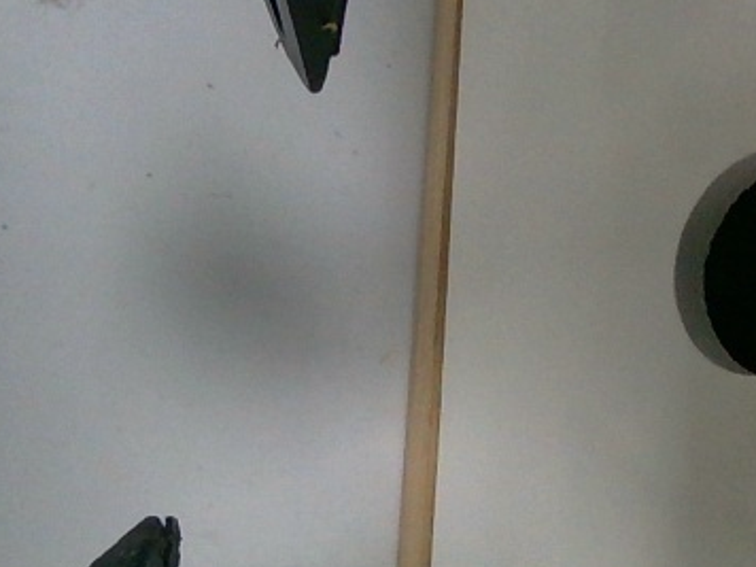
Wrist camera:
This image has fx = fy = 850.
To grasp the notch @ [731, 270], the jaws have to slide right.
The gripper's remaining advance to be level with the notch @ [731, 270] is 6.4 centimetres.
